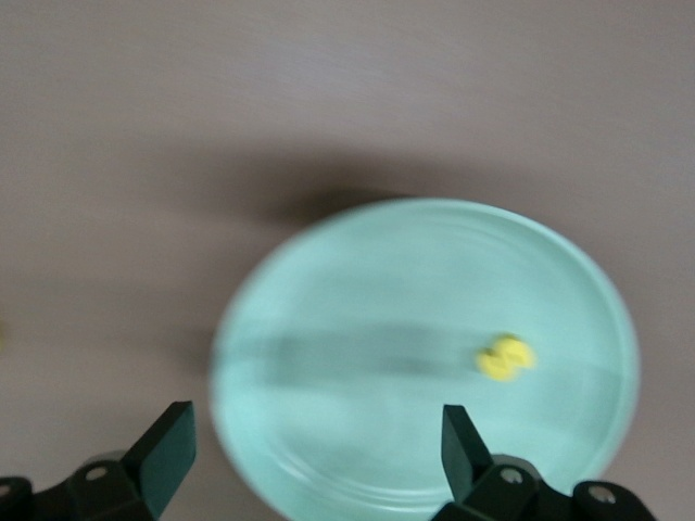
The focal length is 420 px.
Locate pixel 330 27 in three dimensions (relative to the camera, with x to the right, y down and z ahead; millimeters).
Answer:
(-8, -98, 174)

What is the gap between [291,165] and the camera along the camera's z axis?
19.1cm

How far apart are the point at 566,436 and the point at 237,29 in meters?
0.252

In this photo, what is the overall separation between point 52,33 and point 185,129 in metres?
0.064

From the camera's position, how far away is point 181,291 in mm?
211

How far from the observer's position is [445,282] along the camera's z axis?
20.1 centimetres

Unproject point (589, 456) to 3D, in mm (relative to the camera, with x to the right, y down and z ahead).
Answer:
(123, 100, 214)

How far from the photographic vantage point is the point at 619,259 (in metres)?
0.204

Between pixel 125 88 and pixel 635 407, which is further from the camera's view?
pixel 635 407

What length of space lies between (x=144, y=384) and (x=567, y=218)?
0.234 meters

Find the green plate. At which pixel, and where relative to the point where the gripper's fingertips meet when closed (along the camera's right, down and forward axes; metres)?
(424, 347), offset (0.048, -0.017, 0.048)

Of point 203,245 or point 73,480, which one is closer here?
point 73,480

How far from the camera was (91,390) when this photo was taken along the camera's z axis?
0.230 m

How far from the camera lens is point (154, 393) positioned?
23.0 centimetres

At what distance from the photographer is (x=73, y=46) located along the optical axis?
6.95 inches

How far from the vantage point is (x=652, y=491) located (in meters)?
0.248

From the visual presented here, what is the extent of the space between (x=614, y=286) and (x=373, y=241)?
124 mm

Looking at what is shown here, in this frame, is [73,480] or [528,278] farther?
[528,278]
